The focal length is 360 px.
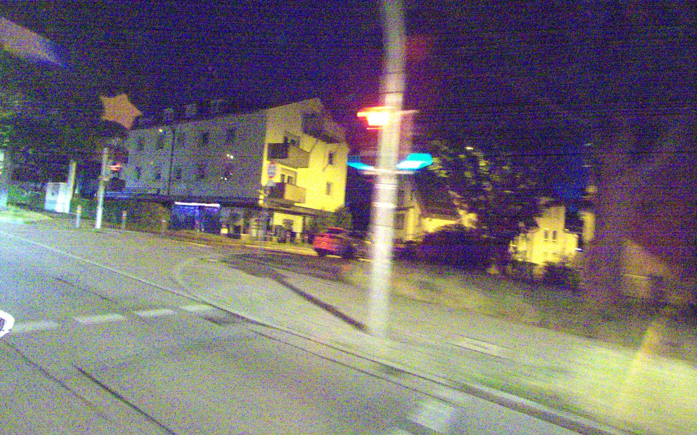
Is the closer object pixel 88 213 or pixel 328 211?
pixel 88 213

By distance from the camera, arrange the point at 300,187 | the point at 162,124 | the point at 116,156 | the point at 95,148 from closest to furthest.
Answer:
the point at 95,148 < the point at 300,187 < the point at 162,124 < the point at 116,156

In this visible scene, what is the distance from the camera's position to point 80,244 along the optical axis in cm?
1054

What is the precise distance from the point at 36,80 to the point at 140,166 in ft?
66.3

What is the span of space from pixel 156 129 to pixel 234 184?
1201cm

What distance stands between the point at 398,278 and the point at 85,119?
19343 mm

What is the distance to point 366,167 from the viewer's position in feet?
18.0

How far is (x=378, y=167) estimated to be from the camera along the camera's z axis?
5042 millimetres

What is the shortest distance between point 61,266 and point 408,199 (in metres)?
35.3

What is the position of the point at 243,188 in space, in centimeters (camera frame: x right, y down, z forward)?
(-776, -274, 2613)

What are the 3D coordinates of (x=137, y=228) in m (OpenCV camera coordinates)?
(-11.01, 0.08, 18.50)

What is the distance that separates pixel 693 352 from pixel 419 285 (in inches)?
188

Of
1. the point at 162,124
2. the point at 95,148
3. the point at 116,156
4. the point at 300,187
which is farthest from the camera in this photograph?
the point at 116,156

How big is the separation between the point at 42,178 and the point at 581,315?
47.0 meters

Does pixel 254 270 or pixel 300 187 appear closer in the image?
pixel 254 270

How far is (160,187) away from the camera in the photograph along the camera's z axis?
31.6 meters

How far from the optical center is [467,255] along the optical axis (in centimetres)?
1600

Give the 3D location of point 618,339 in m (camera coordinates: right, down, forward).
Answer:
(4.72, 1.90, 6.29)

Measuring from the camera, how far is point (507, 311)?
7.52 m

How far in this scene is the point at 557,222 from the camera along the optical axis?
42268 mm

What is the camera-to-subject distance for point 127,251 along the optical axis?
10.3 meters

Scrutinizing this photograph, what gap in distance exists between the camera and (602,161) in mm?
8354

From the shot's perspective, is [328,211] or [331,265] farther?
[328,211]
